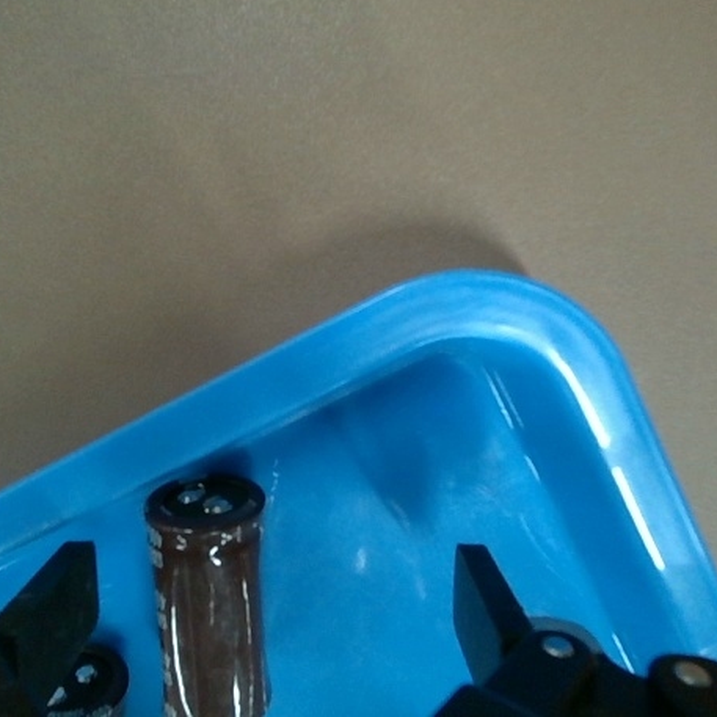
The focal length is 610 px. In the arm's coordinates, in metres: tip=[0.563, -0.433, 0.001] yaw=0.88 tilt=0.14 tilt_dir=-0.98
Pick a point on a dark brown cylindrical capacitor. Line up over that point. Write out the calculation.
Dark brown cylindrical capacitor: pixel (206, 527)
Spot straight below the gripper: (275, 577)
Offset right in the picture ≈ -0.013 m
Offset up in the picture ≈ 0.025 m
Picture right, in the arm's axes = (cos(yaw), sin(yaw)) = (cos(0.88), sin(0.88)) = (0.637, 0.771)
Picture up, in the arm's axes = (-sin(yaw), cos(yaw)) = (-0.771, 0.637)
Move = offset right * picture right + offset up * picture up = -0.013 * (0.637, 0.771) + 0.025 * (-0.771, 0.637) = (-0.028, 0.006) m
Target = tip + move = (0.563, -0.433) + (-0.028, 0.006) = (0.535, -0.427) m
Distance to move = sqrt((-0.028)^2 + 0.006^2) = 0.029 m
Lined up before moving (within 0.02 m)? 0.029 >= 0.02, so no
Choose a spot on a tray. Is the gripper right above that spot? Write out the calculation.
Tray: pixel (463, 407)
Spot straight below the gripper: (275, 577)
Offset right in the picture ≈ 0.049 m
Offset up in the picture ≈ 0.046 m
Picture right, in the arm's axes = (cos(yaw), sin(yaw)) = (cos(0.88), sin(0.88)) = (0.637, 0.771)
Picture up, in the arm's axes = (-sin(yaw), cos(yaw)) = (-0.771, 0.637)
Move = offset right * picture right + offset up * picture up = 0.049 * (0.637, 0.771) + 0.046 * (-0.771, 0.637) = (-0.004, 0.067) m
Target = tip + move = (0.563, -0.433) + (-0.004, 0.067) = (0.559, -0.366) m
Distance to move = sqrt((-0.004)^2 + 0.067^2) = 0.067 m
Lined up (within 0.02 m)? 0.067 >= 0.02, so no
